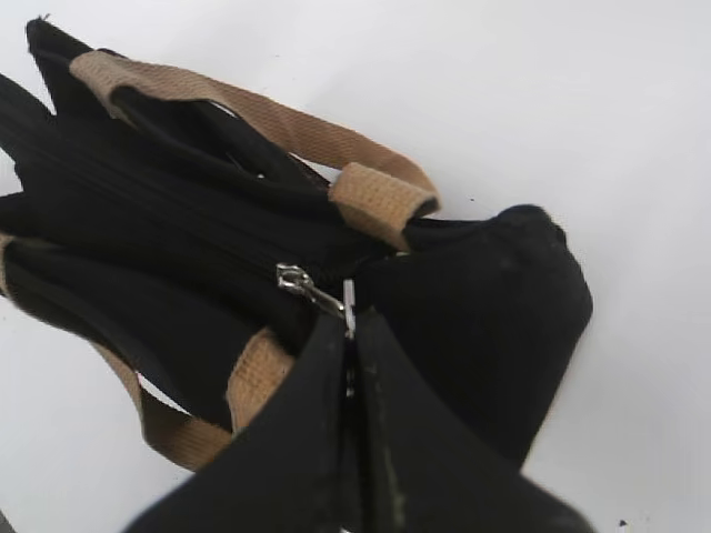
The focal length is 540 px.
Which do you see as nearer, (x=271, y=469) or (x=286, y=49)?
(x=271, y=469)

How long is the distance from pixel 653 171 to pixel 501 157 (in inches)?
3.28

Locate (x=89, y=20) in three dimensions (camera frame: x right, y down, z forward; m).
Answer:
(-0.243, -0.204, 0.497)

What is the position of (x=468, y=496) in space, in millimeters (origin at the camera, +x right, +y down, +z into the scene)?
(12, 27, 60)

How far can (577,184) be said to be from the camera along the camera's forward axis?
0.319 m

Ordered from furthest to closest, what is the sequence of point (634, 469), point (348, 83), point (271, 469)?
point (348, 83)
point (634, 469)
point (271, 469)

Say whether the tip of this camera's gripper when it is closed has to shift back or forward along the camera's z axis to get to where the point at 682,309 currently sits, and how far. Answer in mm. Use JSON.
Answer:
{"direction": "forward", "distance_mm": 164}

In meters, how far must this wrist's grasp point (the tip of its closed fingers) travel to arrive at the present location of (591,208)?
0.240

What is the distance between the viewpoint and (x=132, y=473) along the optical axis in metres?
0.361

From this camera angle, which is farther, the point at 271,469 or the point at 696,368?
the point at 696,368

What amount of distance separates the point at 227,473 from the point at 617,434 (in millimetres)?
269

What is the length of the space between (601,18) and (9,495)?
51.0 centimetres

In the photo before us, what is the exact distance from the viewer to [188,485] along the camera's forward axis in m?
0.064

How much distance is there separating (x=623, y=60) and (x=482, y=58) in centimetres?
8.4

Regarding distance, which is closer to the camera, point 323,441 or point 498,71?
point 323,441

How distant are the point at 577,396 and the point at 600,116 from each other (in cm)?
16.3

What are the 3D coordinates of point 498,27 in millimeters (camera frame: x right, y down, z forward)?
(92, -144, 361)

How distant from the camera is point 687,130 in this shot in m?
0.307

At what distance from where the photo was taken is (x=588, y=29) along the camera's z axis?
340 millimetres

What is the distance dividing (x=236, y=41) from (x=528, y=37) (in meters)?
0.223

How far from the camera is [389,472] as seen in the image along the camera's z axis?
0.066 meters

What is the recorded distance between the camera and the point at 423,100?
14.38 inches

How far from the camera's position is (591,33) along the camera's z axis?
0.339 meters

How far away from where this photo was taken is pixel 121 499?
35.8 centimetres

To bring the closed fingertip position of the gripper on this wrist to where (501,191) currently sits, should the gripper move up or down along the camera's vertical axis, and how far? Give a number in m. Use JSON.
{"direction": "up", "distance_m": 0.059}

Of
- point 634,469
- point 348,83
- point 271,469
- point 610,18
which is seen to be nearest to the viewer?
point 271,469

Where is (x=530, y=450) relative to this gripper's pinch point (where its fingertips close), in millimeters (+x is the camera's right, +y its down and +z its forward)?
(84, 72, 142)
